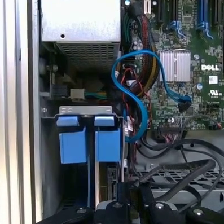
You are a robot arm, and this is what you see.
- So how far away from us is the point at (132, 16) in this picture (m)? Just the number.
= 0.265
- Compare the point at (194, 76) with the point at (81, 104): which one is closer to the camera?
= point at (81, 104)
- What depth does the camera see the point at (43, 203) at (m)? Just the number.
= 0.181
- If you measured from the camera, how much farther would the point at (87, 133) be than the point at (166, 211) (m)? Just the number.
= 0.100
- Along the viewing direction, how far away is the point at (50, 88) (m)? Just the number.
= 0.198
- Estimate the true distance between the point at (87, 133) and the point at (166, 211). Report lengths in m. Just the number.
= 0.113
